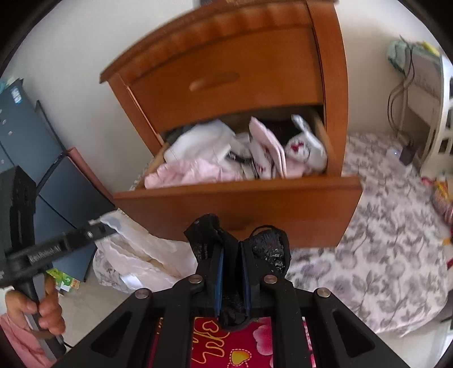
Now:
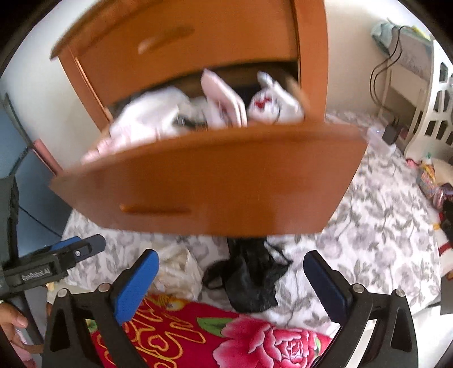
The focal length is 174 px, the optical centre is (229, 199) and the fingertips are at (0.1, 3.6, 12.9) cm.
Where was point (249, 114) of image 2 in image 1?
[286, 154]
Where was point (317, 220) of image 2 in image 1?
[333, 239]
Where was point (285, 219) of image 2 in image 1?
[309, 235]
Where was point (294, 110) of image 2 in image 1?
[320, 153]
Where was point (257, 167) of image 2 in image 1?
[293, 203]
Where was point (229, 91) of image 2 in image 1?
[273, 138]
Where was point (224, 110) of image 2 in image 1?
[267, 150]
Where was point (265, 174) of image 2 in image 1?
[298, 208]
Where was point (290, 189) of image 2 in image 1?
[314, 219]
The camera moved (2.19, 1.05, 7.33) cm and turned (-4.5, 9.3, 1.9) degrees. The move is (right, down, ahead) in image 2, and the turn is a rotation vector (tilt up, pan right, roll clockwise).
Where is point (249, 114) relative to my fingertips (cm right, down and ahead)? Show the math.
Same point in image 1: (286, 154)
Lens distortion: too large to triangulate
Depth ≈ 19.8 cm
Right of the camera ≈ 2.5 cm
Down from the camera ≈ -10.6 cm
Offset = (right, down, depth) − fingertips = (2.5, -10.6, 19.8) − (0.1, 3.6, 12.9) = (2.4, -14.2, 6.9) cm
Between the fingers? no
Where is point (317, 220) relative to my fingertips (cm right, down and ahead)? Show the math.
Same point in image 1: (333, 239)
Lens distortion: too large to triangulate
Depth ≈ 16.3 cm
Right of the camera ≈ 9.2 cm
Down from the camera ≈ 2.2 cm
Offset = (right, down, depth) − fingertips = (9.2, 2.2, 16.3) − (0.1, 3.6, 12.9) = (9.1, -1.4, 3.4) cm
Between the fingers? no
